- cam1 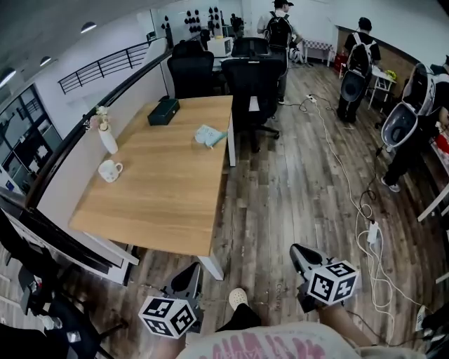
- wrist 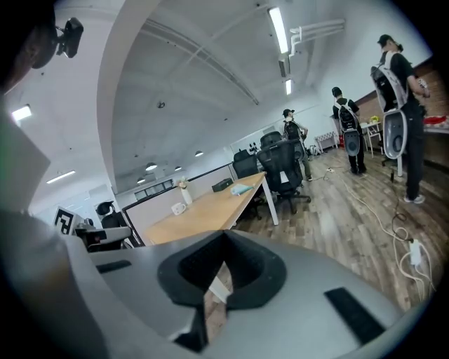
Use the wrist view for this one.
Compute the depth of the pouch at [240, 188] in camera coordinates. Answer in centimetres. Approximately 78.4 cm
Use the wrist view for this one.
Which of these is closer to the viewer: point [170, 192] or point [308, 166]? Point [170, 192]
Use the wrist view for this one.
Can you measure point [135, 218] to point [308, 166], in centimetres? Approximately 318.0 cm
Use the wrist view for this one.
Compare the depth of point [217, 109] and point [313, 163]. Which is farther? Point [217, 109]
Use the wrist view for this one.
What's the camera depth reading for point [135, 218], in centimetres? Approximately 72.0 cm
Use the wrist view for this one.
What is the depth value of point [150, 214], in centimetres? Approximately 82.8 cm
